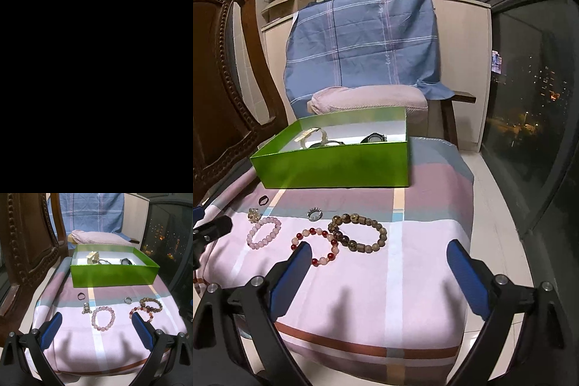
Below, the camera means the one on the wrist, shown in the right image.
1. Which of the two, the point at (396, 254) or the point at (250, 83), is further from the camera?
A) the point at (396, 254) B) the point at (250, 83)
B)
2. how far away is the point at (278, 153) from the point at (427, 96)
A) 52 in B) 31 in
B)
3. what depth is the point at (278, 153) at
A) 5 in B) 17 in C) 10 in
C)
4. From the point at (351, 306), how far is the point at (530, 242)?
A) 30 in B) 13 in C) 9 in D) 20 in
A)
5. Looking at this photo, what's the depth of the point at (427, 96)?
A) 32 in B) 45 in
A)
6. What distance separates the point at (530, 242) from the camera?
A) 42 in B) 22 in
B)
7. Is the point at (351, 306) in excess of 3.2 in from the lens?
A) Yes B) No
A)
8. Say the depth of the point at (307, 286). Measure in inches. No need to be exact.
6 in
